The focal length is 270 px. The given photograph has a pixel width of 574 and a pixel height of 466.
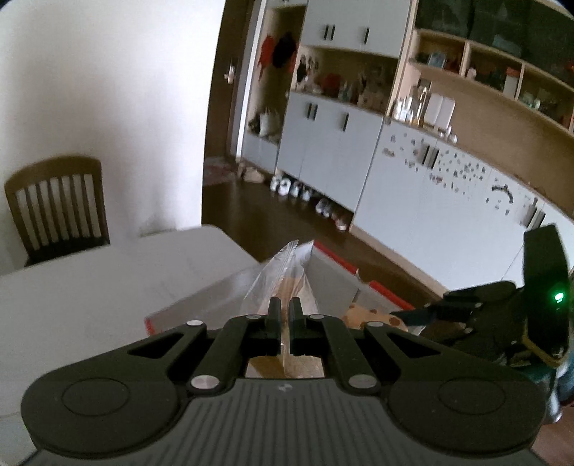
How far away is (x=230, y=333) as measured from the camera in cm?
8.8

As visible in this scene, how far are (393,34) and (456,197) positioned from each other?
1.221 m

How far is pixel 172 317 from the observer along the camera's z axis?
27.5 centimetres

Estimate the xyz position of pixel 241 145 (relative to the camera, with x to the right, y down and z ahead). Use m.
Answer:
(-0.490, -1.091, 2.987)

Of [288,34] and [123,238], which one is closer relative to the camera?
[123,238]

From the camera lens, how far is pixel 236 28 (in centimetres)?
221.7

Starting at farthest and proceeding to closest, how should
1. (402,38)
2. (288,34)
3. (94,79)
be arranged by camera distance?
1. (288,34)
2. (402,38)
3. (94,79)

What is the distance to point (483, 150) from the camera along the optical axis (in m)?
1.433

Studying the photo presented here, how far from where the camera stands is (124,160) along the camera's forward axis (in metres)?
0.967

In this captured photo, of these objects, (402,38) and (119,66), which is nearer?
(119,66)

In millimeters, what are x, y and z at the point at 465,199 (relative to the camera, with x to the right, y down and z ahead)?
(1152, -250, 1415)

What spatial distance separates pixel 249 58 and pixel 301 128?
1.076 metres

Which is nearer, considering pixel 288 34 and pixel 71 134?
pixel 71 134

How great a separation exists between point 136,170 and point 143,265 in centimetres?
77.8

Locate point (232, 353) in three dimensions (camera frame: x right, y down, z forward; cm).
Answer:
(-1.5, 3.4, 7.3)

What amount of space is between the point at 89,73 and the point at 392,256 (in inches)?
84.75

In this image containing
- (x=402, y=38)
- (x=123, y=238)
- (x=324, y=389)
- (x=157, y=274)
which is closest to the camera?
(x=324, y=389)

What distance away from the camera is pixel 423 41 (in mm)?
1386

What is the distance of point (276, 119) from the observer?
2.688 metres

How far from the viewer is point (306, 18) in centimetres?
179.1

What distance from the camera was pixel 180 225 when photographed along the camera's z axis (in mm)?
1354

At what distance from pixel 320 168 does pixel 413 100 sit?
983 millimetres

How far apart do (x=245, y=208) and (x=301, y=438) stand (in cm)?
225.4
